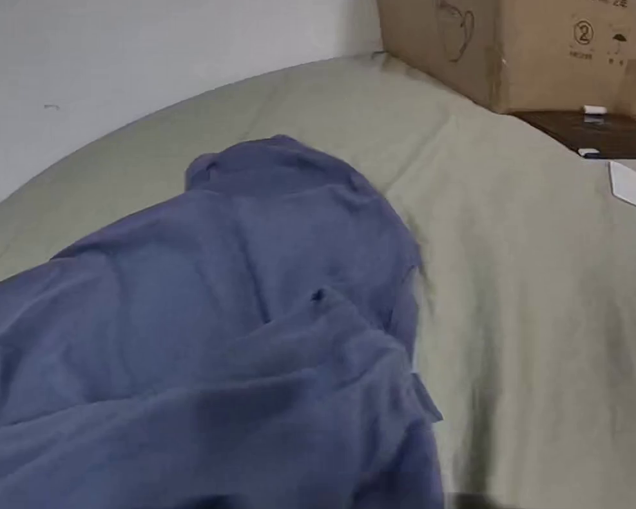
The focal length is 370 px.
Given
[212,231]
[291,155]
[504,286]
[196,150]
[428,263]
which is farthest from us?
[196,150]

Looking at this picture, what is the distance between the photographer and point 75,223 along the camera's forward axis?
1.591 ft

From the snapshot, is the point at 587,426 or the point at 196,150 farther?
the point at 196,150

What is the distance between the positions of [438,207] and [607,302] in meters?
0.161

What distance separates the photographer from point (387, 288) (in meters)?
0.242

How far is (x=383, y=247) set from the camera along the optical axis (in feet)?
0.880

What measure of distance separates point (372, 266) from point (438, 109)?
35.9cm

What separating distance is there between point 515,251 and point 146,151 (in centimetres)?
63.7

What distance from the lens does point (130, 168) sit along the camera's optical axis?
0.588m

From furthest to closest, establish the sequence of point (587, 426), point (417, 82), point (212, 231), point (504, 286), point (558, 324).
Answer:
1. point (417, 82)
2. point (212, 231)
3. point (504, 286)
4. point (558, 324)
5. point (587, 426)

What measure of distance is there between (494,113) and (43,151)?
1.166m

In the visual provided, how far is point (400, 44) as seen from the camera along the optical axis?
2.639ft

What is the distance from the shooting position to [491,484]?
5.41 inches

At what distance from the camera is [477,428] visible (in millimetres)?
162

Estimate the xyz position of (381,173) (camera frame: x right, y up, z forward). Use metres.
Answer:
(0.064, 0.085, 0.373)

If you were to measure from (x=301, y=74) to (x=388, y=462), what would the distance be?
86.6cm

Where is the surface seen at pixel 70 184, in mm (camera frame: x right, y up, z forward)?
(-515, 177, 667)

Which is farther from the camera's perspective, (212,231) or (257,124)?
(257,124)

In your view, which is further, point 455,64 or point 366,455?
point 455,64

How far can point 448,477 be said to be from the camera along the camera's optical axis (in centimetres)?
14.6

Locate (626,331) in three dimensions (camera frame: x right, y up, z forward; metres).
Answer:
(0.206, -0.037, 0.184)

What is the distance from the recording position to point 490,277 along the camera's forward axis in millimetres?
240

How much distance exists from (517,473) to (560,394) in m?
0.055
